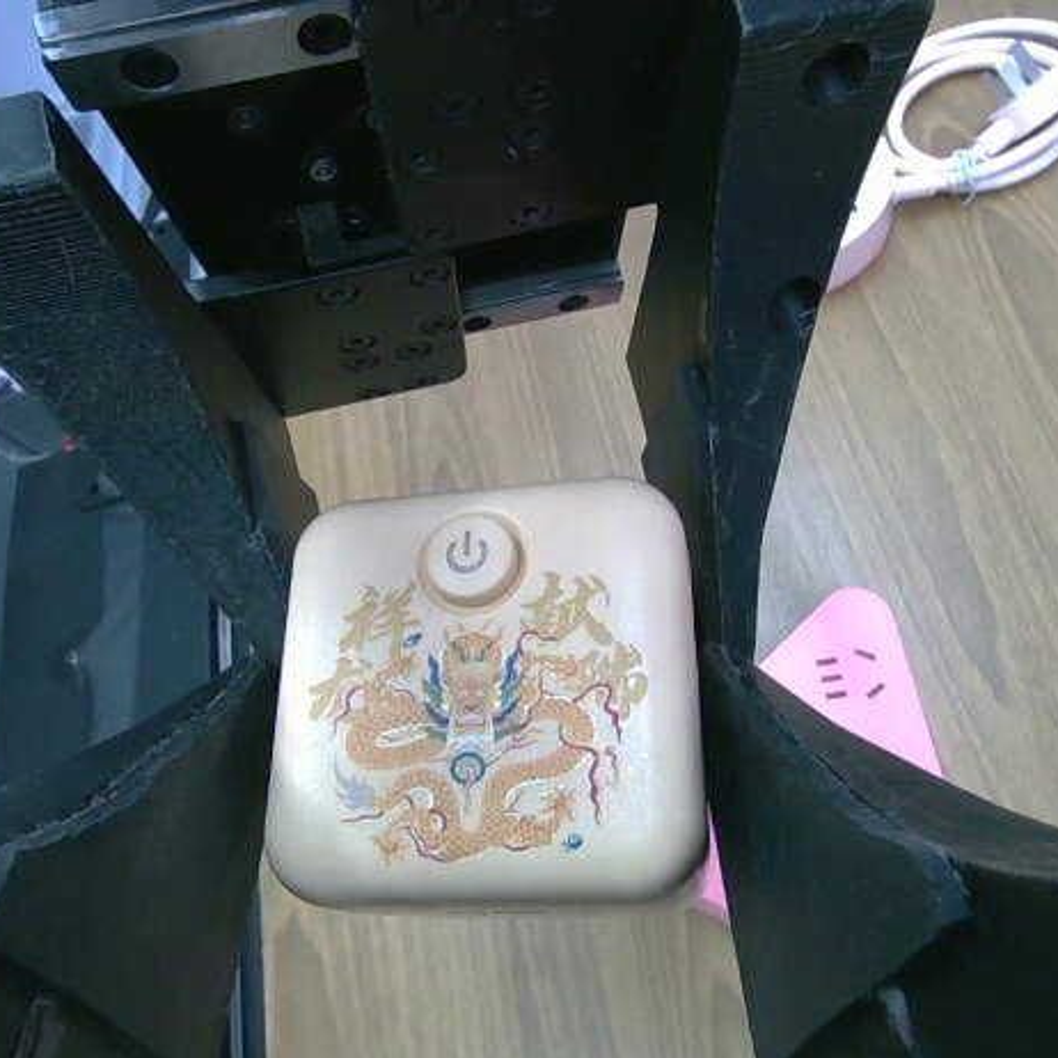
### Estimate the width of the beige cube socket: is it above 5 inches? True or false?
false

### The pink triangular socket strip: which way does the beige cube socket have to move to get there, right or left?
right

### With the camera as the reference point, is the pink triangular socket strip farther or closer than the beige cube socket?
farther

